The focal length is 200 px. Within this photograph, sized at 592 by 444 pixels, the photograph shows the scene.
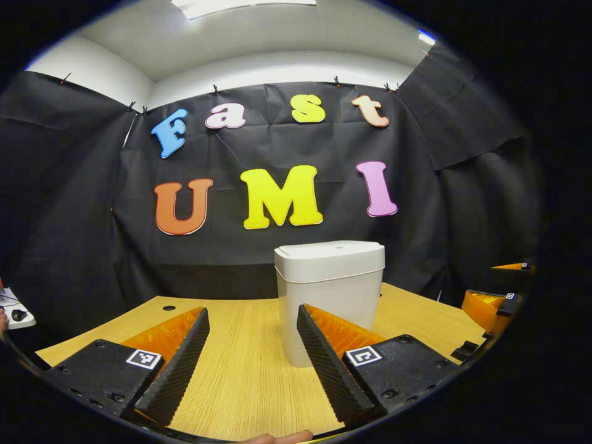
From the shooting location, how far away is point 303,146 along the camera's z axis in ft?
2.869

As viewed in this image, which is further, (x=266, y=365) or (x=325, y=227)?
(x=325, y=227)

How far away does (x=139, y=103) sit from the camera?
73.3 centimetres

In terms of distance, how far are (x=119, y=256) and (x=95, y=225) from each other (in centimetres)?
21.1

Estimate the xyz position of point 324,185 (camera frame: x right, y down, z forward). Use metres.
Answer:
(0.129, -0.177, 0.847)

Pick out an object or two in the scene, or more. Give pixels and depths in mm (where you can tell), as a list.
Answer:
- bin [328,296]: 285 mm
- mouse [18,315]

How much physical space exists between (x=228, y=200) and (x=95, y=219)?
0.654 metres

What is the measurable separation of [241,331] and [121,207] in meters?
0.824

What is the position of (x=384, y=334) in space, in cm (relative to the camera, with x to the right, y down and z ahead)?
(24.8, 31.7, 39.6)

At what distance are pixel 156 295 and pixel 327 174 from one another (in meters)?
1.007

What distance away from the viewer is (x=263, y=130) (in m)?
0.867

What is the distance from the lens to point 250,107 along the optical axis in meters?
0.887

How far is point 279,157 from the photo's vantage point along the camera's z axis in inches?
33.38

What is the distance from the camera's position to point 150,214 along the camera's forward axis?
71.0 cm

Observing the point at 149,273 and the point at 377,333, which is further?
the point at 149,273

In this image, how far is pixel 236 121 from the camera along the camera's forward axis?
2.799 ft

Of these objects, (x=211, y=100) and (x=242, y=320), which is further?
(x=211, y=100)

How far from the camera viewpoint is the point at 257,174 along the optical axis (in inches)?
32.32
